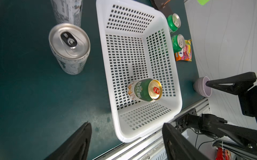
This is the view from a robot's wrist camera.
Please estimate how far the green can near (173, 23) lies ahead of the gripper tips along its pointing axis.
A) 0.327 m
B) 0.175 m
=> A)
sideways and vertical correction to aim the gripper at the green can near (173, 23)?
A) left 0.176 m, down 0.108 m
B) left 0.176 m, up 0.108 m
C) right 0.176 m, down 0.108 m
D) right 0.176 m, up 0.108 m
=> D)
